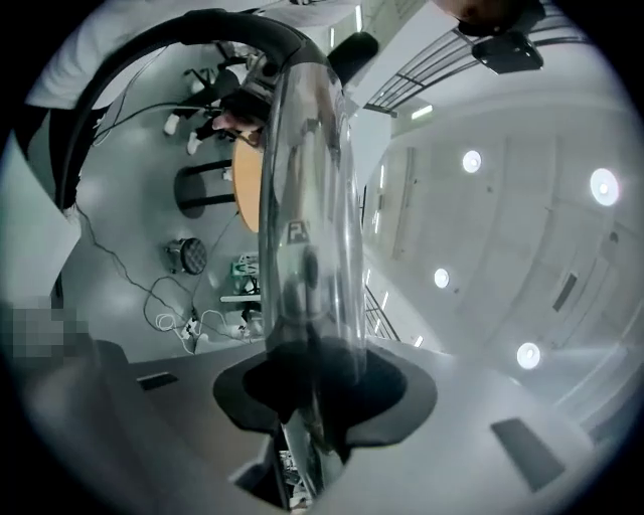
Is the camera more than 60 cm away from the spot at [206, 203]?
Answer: Yes
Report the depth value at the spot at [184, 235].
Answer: Approx. 50 in
